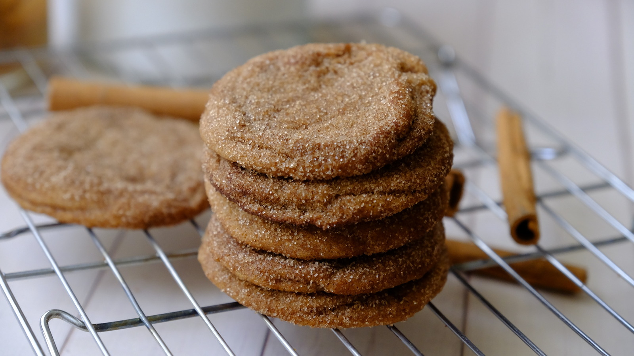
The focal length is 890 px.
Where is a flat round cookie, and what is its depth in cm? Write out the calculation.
Location: (329, 302)
Endpoints: (208, 277), (438, 292)
Apparent span = √((438 - 208)² + (292 - 277)²) = 230 px
True span ≈ 7.2 cm
Depth = focal length · true span / apparent span = 890 · 7.2 / 230 = 27.9 cm
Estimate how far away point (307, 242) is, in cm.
26.8
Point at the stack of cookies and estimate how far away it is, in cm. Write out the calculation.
Location: (326, 186)
Endpoints: (316, 44), (335, 327)
Apparent span = √((335 - 316)² + (327 - 44)²) = 284 px
True span ≈ 8.8 cm
Depth = focal length · true span / apparent span = 890 · 8.8 / 284 = 27.6 cm
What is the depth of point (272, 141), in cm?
26.4
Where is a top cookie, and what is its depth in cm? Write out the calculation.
Location: (320, 110)
Endpoints: (200, 124), (432, 97)
Apparent span = √((432 - 200)² + (124 - 97)²) = 234 px
True span ≈ 7.3 cm
Depth = focal length · true span / apparent span = 890 · 7.3 / 234 = 27.8 cm
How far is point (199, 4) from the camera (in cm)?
45.4
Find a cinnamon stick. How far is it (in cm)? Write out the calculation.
Location: (126, 97)
Endpoints: (49, 90), (205, 103)
Apparent span = √((205 - 49)² + (103 - 90)²) = 157 px
True span ≈ 7.2 cm
Depth = focal length · true span / apparent span = 890 · 7.2 / 157 = 40.8 cm
